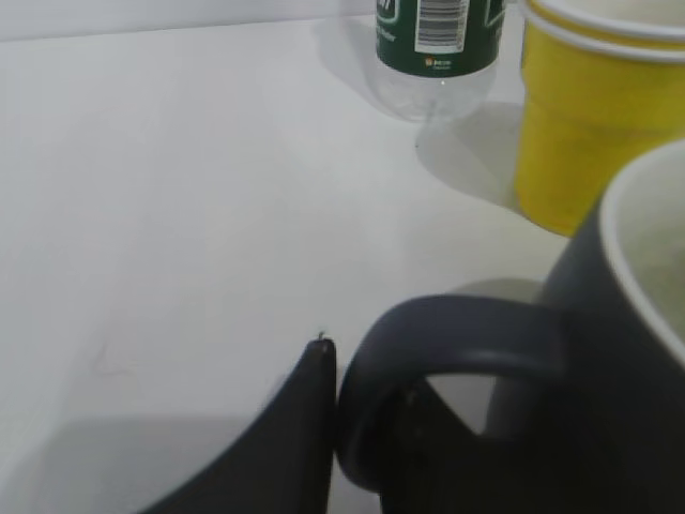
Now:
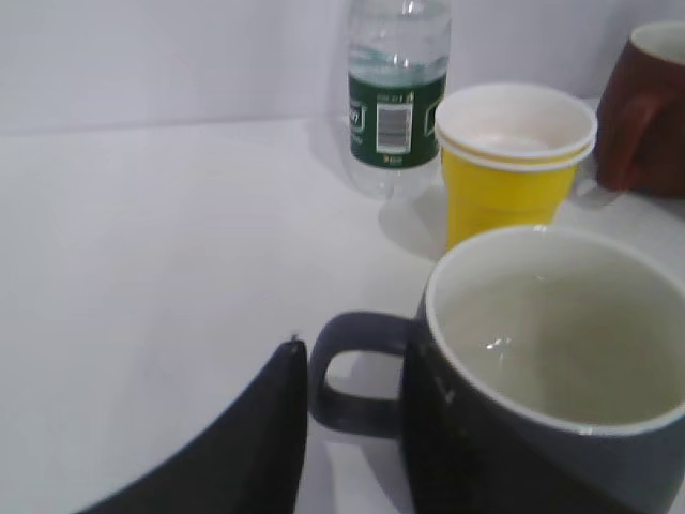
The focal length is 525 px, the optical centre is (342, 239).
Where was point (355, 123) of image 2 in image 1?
[386, 12]
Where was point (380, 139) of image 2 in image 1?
[421, 33]
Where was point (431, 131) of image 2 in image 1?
[496, 19]
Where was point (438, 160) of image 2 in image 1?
[498, 63]
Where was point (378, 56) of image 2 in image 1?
out of view
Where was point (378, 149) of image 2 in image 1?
[418, 48]
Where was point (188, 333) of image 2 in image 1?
[158, 311]
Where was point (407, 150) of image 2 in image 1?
[459, 48]
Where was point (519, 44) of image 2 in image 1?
out of view
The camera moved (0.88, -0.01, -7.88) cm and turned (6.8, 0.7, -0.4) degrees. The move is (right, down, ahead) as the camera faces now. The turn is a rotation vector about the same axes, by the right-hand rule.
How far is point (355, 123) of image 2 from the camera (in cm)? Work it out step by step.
Same point in image 1: (386, 12)
Lens distortion: small
With the camera's turn undone = (386, 12) rotated by (-6.8, -0.7, 0.4) degrees = (379, 83)
Parallax in y = 83 - 123 = -40 px
Pixels from centre = 83 - 239 = -156 px
Depth = (focal length × move down - pixels from centre × move ahead) / parallax = (525 × (-0.01) - (-156) × (-7.88)) / (-40) = (-5.25 - 1229.28) / (-40) = -1234.53 / (-40) = 30.9 cm
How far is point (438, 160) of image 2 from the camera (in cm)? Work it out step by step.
Same point in image 1: (498, 63)
Lens distortion: small
With the camera's turn undone = (498, 63) rotated by (-6.8, -0.7, 0.4) degrees = (487, 131)
Parallax in x = 487 - 438 = 49 px
Pixels from centre = 487 - 342 = 145 px
Depth = (focal length × move right - pixels from centre × move ahead) / parallax = (525 × 0.88 - 145 × (-7.88)) / 49 = (462 - (-1142.6)) / 49 = 1604.6 / 49 = 32.7 cm
